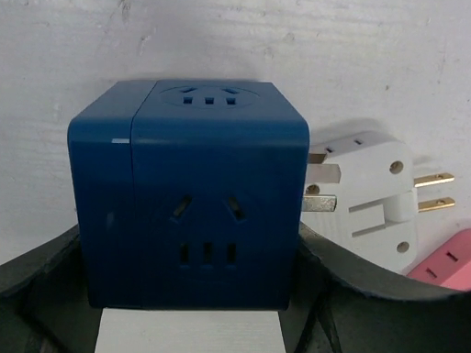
left or right the pink adapter:
right
fingertip distance (the white plug):
0.076 m
